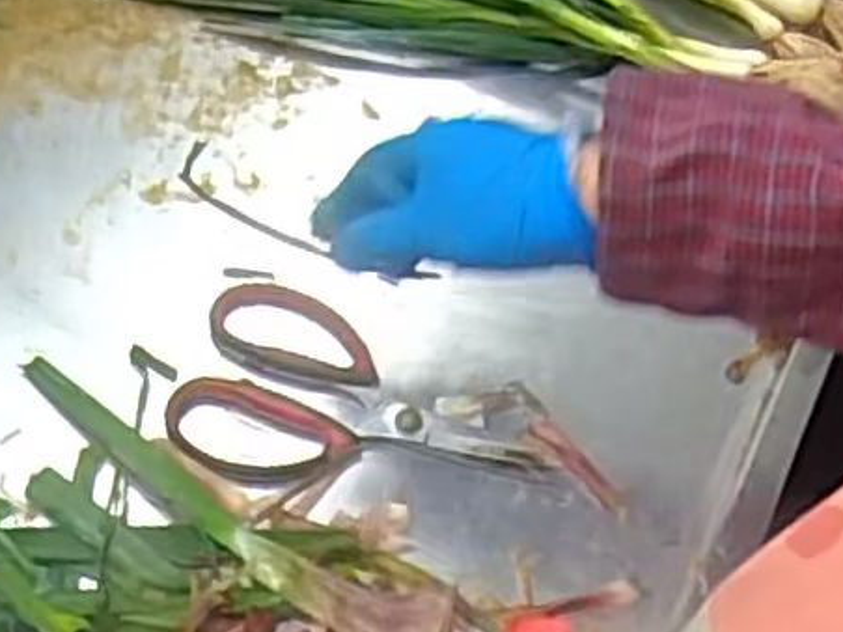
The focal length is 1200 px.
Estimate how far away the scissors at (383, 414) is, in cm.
60.0
